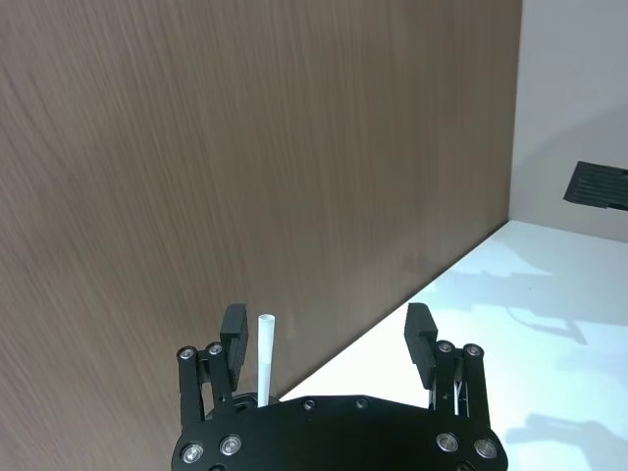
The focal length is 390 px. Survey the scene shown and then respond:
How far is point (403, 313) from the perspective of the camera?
0.541 m

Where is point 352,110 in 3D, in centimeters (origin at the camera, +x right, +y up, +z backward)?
(4.2, 13.5, -40.9)

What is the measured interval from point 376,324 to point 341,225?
0.173 metres

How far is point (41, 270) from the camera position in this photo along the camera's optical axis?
0.257m

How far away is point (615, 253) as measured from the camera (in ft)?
1.985

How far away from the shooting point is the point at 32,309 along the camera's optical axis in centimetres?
25.9

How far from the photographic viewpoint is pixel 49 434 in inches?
11.28

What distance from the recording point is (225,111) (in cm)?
31.6

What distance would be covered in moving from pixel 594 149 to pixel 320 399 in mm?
671

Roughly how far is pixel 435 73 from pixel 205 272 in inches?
14.80

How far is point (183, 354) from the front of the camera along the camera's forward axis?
0.157m

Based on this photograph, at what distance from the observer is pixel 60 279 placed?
0.266m

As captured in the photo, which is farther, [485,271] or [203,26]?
[485,271]

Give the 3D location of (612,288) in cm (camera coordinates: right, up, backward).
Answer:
(41.7, -7.2, -53.2)

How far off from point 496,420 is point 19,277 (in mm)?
423

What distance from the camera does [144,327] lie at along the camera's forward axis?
0.316m

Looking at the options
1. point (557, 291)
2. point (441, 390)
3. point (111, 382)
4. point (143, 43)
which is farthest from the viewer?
point (557, 291)

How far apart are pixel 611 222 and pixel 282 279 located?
569 mm

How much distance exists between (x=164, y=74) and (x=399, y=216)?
33.3 cm

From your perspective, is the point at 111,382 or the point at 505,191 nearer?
the point at 111,382

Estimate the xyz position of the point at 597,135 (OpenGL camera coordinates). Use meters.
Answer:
(0.440, 0.158, -0.592)

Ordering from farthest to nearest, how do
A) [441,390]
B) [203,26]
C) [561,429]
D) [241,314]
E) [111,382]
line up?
[561,429]
[111,382]
[203,26]
[241,314]
[441,390]

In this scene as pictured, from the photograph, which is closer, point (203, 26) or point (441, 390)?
point (441, 390)
